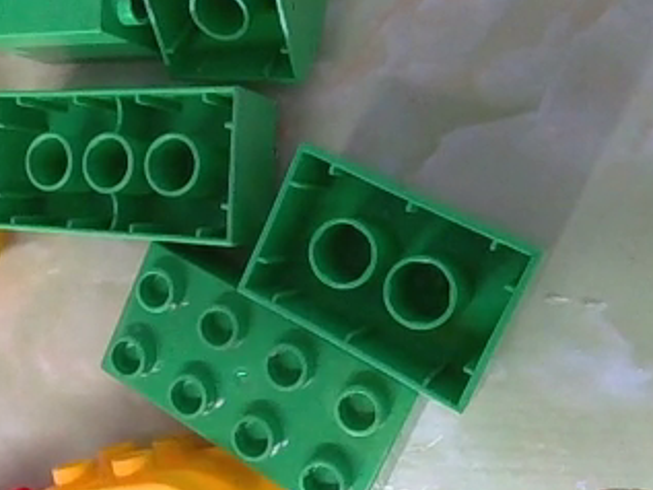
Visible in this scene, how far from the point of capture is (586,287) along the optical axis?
0.16 meters

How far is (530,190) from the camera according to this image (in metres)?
0.16

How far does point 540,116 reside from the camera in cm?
16.0

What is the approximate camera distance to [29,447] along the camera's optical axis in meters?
0.20

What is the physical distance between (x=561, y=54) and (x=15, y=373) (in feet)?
0.50

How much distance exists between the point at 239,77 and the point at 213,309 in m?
0.05

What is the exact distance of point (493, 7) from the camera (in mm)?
163

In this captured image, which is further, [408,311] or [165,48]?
[165,48]

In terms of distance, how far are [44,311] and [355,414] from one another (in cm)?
9.3

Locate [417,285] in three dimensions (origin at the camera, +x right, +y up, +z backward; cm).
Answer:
(1.6, -0.7, -15.2)

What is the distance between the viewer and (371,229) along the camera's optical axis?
150mm

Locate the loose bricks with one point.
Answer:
(112, 163)

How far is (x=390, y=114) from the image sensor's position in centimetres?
17.0

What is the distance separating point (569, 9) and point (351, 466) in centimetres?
9.7

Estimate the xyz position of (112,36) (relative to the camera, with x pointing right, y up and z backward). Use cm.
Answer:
(-4.4, 4.3, -16.1)

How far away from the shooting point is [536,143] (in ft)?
0.53
